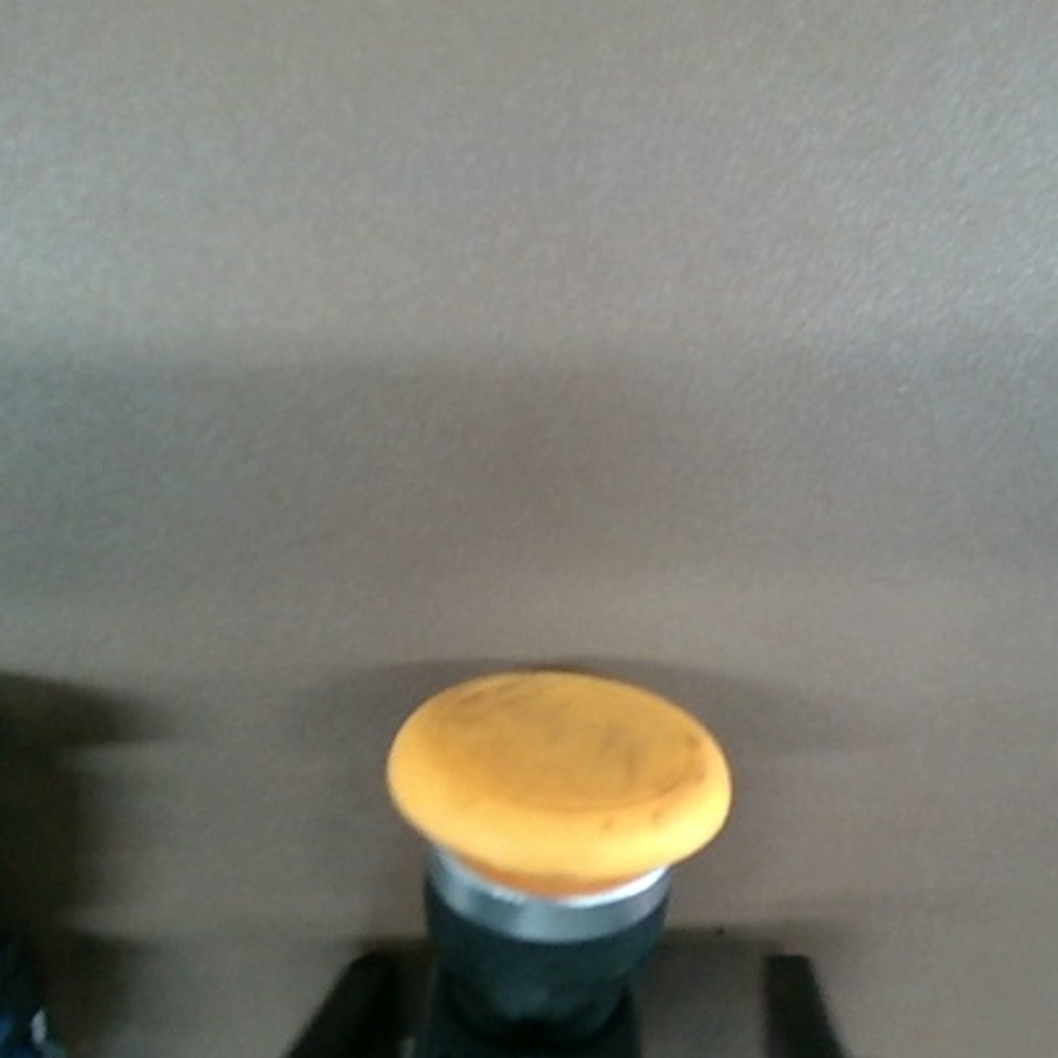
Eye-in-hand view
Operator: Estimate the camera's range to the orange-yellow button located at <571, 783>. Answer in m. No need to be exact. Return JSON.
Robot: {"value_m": 0.11}
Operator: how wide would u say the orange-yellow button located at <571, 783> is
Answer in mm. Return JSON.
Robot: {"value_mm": 39}
